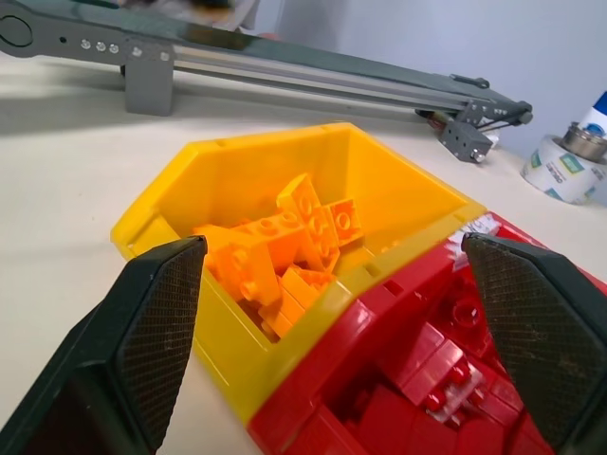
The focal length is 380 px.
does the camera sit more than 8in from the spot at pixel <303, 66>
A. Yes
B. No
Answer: A. Yes
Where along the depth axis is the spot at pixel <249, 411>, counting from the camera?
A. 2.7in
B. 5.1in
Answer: B. 5.1in
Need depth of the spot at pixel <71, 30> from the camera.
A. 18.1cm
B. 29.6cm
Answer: B. 29.6cm
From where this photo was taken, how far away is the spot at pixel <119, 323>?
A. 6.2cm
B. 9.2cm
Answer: A. 6.2cm
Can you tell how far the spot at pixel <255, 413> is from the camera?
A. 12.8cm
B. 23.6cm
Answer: A. 12.8cm
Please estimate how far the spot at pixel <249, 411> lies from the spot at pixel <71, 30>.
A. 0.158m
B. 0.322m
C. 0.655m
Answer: B. 0.322m
